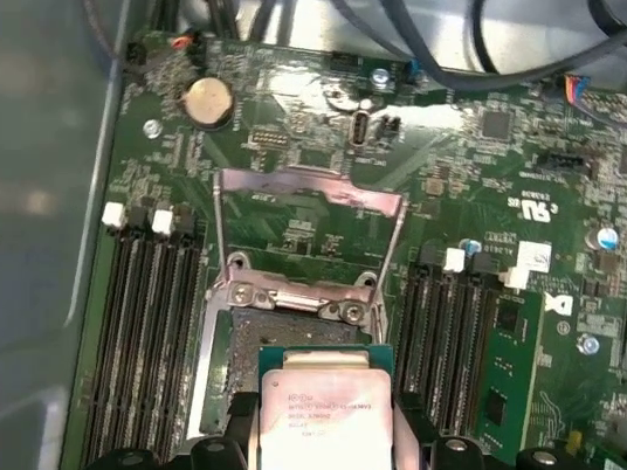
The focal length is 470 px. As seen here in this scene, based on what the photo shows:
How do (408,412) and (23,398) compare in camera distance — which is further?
(23,398)

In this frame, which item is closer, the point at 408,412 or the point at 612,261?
the point at 408,412

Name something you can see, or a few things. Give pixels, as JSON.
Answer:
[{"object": "cpu cover", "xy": [309, 184]}]

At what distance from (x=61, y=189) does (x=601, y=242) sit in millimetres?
211

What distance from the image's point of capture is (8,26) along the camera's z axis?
5.08 inches

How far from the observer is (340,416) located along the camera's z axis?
0.152 metres

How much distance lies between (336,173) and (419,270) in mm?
54

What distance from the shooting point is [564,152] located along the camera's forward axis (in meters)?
0.196

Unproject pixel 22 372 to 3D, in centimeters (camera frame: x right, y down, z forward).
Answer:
(-10.5, 5.0, 16.3)

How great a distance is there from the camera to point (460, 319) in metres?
0.191

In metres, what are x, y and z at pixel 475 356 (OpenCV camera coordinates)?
(0.065, 0.049, 0.190)

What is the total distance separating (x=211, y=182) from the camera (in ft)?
0.645

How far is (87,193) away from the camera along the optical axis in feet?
0.620

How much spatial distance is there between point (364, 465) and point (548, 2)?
0.212 m

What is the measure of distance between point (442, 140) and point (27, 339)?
179 mm

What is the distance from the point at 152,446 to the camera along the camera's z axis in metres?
0.193

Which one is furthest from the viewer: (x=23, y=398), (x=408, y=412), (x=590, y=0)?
(x=590, y=0)

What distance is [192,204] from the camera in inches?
7.81
